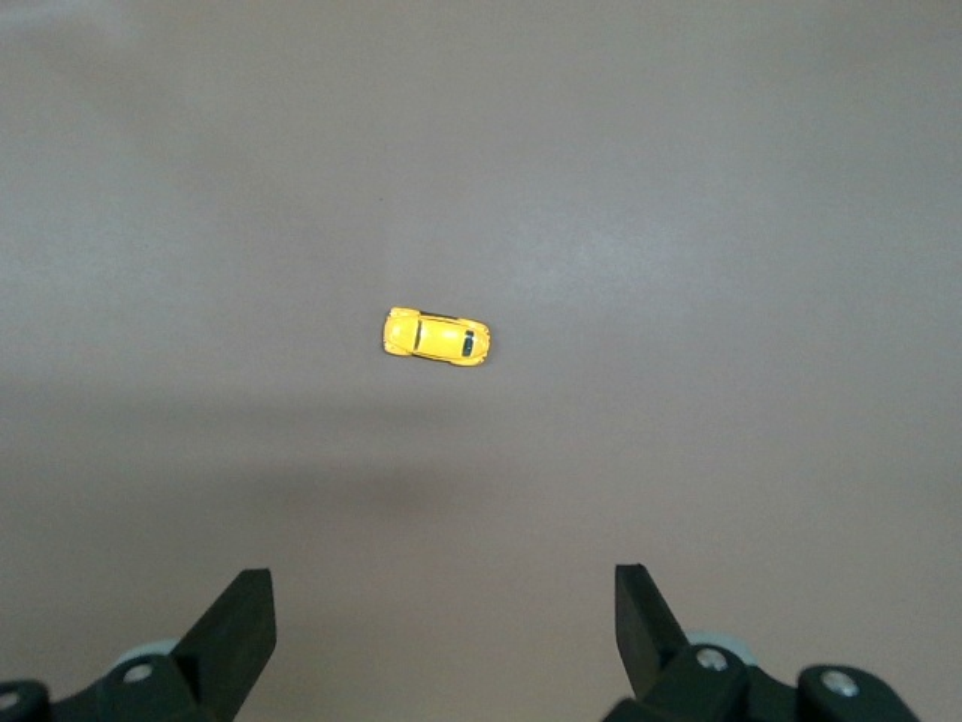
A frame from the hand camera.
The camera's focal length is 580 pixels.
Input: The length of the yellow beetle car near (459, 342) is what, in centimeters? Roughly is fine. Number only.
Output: 11
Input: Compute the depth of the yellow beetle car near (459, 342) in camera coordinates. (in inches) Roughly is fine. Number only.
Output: 22
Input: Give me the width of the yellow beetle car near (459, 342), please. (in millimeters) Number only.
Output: 44
